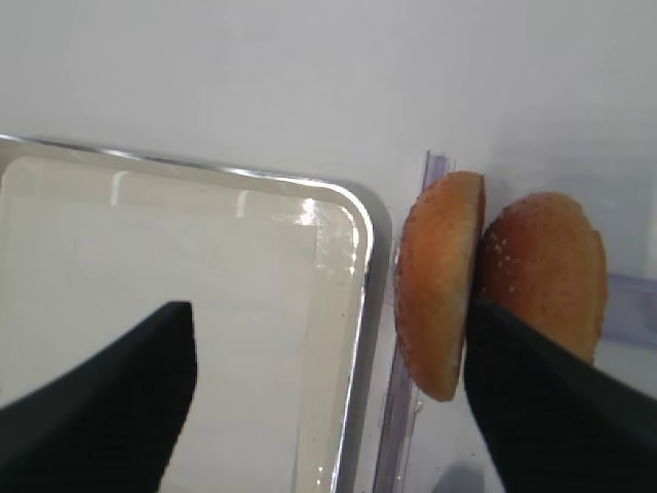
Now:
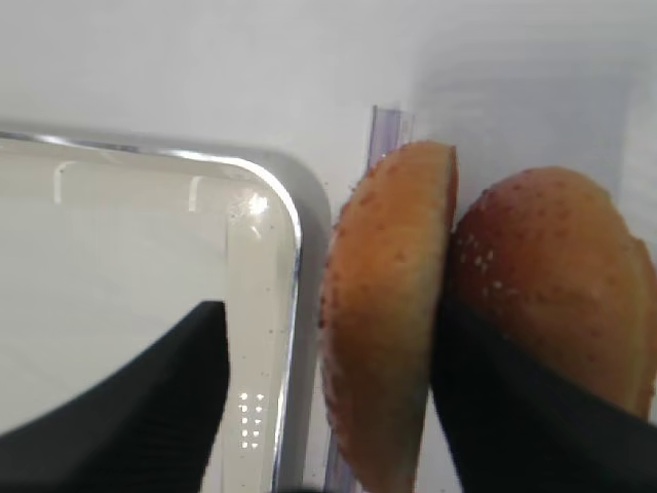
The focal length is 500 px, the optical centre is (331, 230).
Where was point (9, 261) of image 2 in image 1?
[157, 254]
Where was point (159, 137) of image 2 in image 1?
[273, 169]
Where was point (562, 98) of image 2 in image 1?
[564, 151]
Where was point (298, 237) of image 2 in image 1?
[370, 240]
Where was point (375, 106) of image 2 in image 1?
[428, 151]
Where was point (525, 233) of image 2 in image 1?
[525, 227]
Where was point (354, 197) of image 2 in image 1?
[419, 200]
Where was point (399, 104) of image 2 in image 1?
[446, 152]
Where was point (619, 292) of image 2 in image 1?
[579, 257]
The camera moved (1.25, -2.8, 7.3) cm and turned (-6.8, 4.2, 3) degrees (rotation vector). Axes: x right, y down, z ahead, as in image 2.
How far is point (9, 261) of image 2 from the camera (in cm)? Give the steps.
Same point in image 1: (157, 254)
Lens distortion: small
With the camera's turn undone = (157, 254) rotated by (6.8, -4.2, -3) degrees = (115, 205)
Disparity in x = 115 - 9 = 106 px
Pixels from centre = 115 - 331 = -216 px
Depth = (focal length * move right - pixels from centre * move ahead) / disparity = (500 * 1.25 - (-216) * 7.3) / 106 = (625 - (-1576.8)) / 106 = 2201.8 / 106 = 20.8 cm
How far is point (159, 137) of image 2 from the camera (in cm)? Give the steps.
Same point in image 1: (273, 169)
Lens distortion: small
With the camera's turn undone = (273, 169) rotated by (6.8, -4.2, -3) degrees = (229, 111)
Disparity in x = 229 - 159 = 70 px
Pixels from centre = 229 - 331 = -102 px
Depth = (focal length * move right - pixels from centre * move ahead) / disparity = (500 * 1.25 - (-102) * 7.3) / 70 = (625 - (-744.6)) / 70 = 1369.6 / 70 = 19.6 cm
